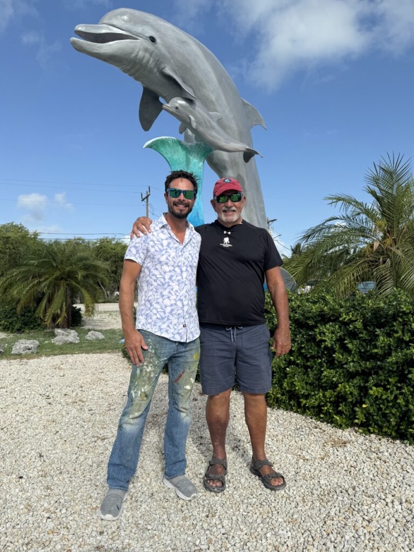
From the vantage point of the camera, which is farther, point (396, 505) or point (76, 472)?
point (76, 472)

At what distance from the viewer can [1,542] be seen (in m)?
2.15

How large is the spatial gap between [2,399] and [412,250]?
640 cm

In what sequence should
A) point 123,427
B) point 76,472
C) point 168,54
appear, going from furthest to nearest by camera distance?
point 168,54 → point 76,472 → point 123,427

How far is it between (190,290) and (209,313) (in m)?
0.25

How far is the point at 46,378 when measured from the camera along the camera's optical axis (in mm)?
5802

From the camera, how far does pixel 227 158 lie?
220 inches

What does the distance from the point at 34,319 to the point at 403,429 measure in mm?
11468

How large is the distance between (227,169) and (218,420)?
12.9 ft

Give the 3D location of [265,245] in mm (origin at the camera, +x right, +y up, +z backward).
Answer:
(407, 209, -2683)

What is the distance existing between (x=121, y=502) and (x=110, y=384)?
3178 mm

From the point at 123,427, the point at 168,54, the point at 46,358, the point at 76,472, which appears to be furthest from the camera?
the point at 46,358

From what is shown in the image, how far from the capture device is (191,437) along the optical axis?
3512 millimetres

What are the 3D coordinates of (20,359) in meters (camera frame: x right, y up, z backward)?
(-3.58, -1.60, -7.41)

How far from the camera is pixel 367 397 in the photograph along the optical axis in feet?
11.3

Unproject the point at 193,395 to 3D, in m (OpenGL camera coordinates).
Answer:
(-0.16, -1.45, -4.68)

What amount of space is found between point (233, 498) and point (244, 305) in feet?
4.17

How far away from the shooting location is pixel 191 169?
5231mm

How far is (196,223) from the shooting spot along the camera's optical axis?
5.36m

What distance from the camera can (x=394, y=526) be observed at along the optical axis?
225cm

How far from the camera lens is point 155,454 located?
3.19m

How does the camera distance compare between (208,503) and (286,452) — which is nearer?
(208,503)

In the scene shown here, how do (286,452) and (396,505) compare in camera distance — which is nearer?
(396,505)
